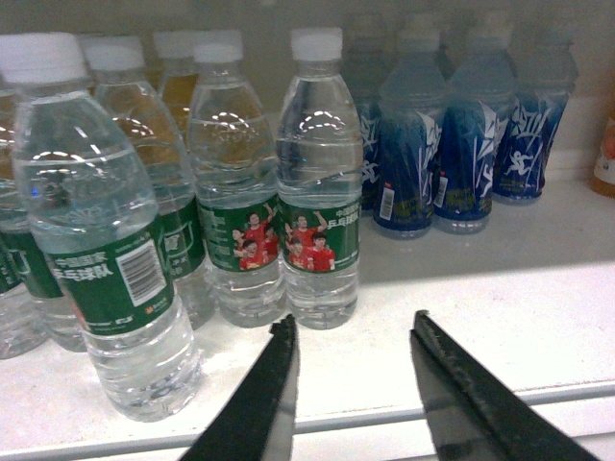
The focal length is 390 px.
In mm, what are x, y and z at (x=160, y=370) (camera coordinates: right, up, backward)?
(-95, -83, -238)

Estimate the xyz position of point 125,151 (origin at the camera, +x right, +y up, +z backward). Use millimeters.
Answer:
(-96, 44, -195)

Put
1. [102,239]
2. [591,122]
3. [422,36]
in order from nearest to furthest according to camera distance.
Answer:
[102,239] → [422,36] → [591,122]

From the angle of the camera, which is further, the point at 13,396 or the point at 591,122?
the point at 591,122

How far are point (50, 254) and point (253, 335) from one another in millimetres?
175

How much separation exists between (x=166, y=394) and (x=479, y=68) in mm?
394

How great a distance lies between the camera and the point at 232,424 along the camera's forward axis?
2.58 inches

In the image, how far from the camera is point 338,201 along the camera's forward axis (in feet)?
0.866

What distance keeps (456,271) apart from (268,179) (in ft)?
0.743

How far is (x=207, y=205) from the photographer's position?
271 millimetres

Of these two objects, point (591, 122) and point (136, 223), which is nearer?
point (136, 223)

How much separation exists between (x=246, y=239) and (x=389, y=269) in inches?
6.90

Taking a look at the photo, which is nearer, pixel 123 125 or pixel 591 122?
pixel 123 125

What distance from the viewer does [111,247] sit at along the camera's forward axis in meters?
0.188

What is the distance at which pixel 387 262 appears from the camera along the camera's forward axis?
407 millimetres

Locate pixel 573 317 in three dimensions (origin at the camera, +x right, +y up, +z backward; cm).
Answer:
(22.3, -6.9, -32.8)

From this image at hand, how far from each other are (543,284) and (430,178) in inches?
6.10

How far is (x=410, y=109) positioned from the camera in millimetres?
373

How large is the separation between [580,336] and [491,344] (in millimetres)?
75

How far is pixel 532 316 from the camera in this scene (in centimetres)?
33.0

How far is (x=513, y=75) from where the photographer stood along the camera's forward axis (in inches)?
14.91

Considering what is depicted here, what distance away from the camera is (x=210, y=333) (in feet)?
1.063

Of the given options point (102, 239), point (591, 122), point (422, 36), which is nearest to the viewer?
point (102, 239)
